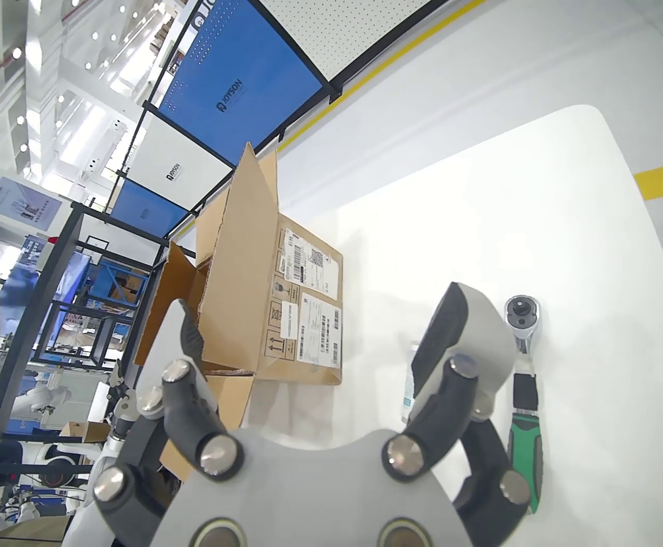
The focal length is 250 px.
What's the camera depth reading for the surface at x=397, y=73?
about 161.3 centimetres

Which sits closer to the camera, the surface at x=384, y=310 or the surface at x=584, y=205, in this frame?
the surface at x=584, y=205

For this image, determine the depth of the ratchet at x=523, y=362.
about 23.5 centimetres

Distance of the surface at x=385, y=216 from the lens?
about 43.8 centimetres

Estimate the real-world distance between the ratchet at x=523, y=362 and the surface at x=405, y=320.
about 14.4 centimetres

